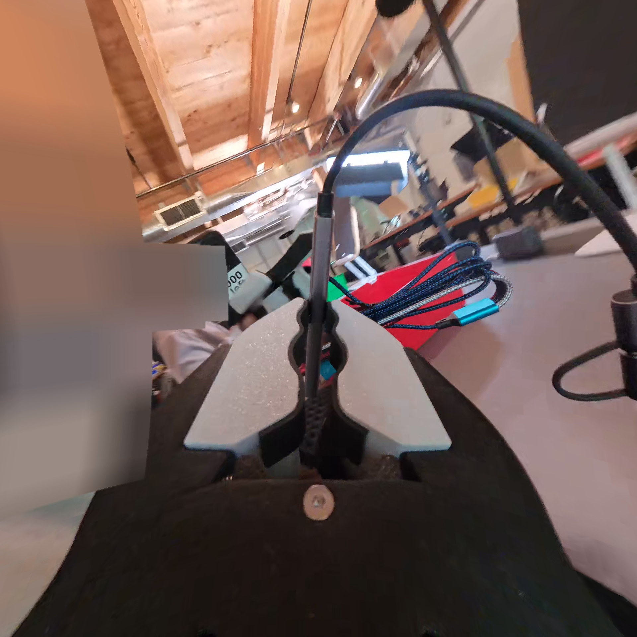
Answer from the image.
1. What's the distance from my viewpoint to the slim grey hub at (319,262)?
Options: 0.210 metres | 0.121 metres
0.121 metres
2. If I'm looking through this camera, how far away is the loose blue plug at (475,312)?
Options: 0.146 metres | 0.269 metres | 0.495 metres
0.146 metres
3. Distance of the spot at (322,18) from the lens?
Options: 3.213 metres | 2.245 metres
3.213 metres
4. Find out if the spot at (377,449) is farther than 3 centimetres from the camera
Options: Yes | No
Yes
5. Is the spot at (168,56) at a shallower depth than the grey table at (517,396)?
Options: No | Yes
No
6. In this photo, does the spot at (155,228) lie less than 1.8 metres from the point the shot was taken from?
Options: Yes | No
No
